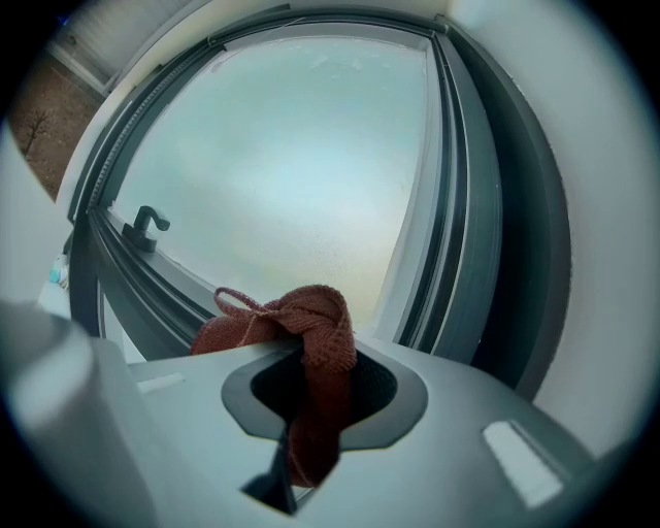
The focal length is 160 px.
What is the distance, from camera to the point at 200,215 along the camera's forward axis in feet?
0.58

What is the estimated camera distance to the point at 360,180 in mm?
168

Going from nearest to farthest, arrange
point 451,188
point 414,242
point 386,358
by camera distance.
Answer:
point 386,358
point 451,188
point 414,242

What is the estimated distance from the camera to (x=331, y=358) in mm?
66

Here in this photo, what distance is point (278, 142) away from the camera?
17.9cm

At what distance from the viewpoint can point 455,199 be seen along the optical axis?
0.09 meters

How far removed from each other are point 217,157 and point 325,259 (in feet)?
0.76

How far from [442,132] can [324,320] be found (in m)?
0.20

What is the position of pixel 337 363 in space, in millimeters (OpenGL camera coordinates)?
(4, -50, -66)

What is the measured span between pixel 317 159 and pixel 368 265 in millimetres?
142

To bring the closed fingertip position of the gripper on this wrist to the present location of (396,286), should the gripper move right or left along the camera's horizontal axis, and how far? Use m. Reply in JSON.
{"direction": "right", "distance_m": 0.071}

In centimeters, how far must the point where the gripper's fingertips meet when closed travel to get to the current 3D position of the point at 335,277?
6.3

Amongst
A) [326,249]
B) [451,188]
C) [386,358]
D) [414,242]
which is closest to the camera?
[386,358]

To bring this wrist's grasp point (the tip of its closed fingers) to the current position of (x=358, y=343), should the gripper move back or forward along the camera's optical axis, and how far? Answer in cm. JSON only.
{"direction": "back", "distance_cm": 3.4}

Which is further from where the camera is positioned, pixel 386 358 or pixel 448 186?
pixel 448 186

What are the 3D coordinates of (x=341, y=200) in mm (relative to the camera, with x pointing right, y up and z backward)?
(14, 64, -167)

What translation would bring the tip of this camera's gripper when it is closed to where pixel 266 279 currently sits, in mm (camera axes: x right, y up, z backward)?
(-62, 29, -56)

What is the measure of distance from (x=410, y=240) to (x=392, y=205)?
0.151 ft

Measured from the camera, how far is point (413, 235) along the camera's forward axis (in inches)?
5.65

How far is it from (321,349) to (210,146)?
1.056 feet

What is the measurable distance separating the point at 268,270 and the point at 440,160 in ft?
0.68

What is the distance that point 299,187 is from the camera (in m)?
0.17

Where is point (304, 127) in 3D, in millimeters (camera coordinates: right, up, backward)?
(-35, 183, -179)

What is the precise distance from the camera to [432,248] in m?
0.10

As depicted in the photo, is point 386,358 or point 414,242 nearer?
point 386,358

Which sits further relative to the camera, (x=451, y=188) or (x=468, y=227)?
(x=451, y=188)

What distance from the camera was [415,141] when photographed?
16.7 centimetres
